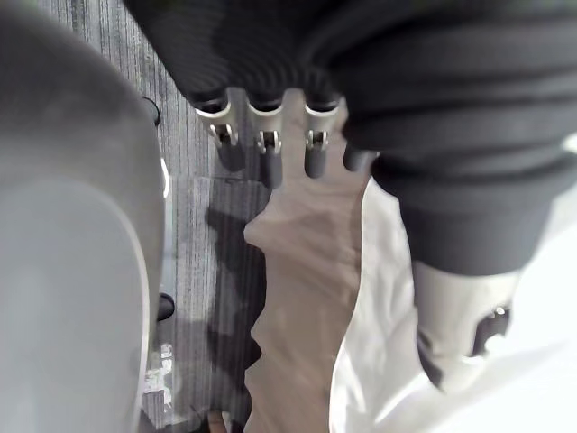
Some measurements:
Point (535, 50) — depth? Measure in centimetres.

3.8

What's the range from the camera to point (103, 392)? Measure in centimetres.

14.7

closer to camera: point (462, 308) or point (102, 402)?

point (462, 308)

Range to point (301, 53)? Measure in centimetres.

6.3

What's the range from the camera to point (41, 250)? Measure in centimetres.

11.4

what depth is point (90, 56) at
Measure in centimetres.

12.7

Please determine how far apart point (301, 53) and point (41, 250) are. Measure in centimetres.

12.8

